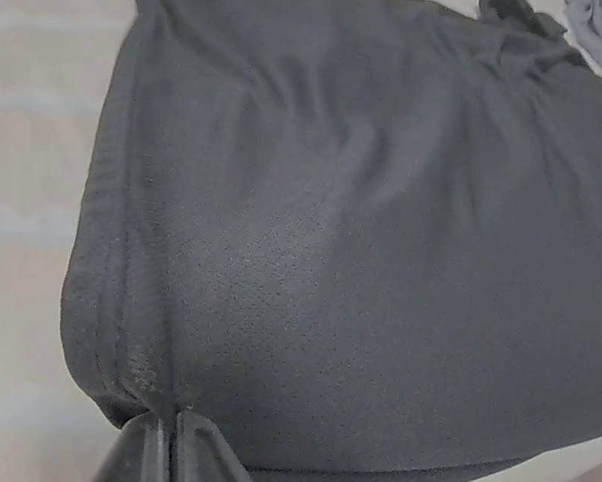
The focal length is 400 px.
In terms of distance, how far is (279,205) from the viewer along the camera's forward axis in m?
0.178

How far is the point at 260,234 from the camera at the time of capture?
0.169m

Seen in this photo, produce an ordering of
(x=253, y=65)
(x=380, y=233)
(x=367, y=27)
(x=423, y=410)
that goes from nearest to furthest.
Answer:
(x=423, y=410)
(x=380, y=233)
(x=253, y=65)
(x=367, y=27)

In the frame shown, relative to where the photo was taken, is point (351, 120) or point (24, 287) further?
point (351, 120)

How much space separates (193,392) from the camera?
0.130 metres

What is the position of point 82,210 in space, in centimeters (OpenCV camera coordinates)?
(-8.9, -1.2, 14.6)

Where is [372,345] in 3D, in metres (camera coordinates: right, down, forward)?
(0.031, 0.043, 0.169)

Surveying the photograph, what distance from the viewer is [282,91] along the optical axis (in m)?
0.213

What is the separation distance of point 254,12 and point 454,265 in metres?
0.195

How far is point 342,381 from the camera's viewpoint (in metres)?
0.159

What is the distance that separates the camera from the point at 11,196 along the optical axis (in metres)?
0.140

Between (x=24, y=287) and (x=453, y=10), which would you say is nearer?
(x=24, y=287)

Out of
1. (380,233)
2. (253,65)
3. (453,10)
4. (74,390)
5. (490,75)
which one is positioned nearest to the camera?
(74,390)

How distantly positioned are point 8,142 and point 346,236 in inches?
6.52

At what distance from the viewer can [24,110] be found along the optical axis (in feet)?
0.527

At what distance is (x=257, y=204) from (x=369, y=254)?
2.15 inches

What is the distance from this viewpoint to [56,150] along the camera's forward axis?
0.158m

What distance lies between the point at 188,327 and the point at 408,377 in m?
0.095

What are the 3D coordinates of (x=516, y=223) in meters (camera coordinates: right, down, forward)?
(0.128, -0.009, 0.234)

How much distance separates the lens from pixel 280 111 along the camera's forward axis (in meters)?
0.206

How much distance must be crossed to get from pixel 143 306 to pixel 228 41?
168 millimetres

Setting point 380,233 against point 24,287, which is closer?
point 24,287

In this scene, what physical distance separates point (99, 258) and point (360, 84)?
0.607 feet
